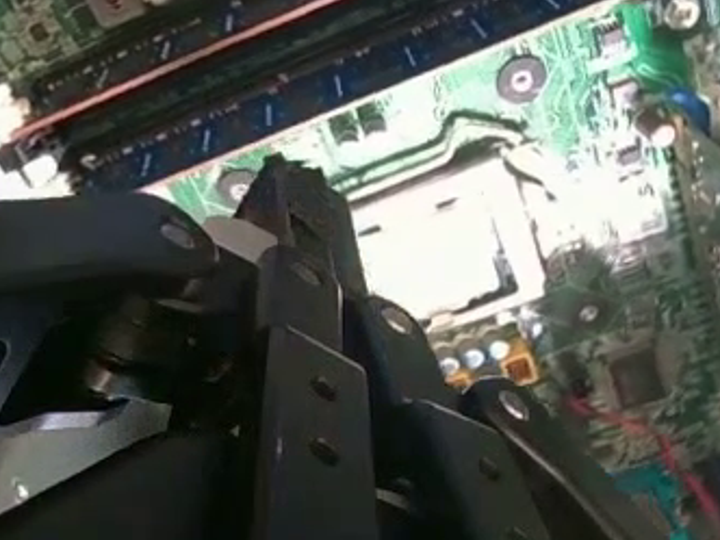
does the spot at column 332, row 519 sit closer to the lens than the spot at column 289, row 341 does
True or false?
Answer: true
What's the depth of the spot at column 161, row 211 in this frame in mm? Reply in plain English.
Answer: Close to 111 mm.
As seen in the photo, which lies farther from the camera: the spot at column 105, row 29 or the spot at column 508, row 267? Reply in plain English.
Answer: I'd go with the spot at column 508, row 267.
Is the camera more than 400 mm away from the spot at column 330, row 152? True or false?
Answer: false
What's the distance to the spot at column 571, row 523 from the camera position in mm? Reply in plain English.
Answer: About 105 mm.
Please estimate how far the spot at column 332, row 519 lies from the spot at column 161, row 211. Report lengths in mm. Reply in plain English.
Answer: Approximately 53 mm.
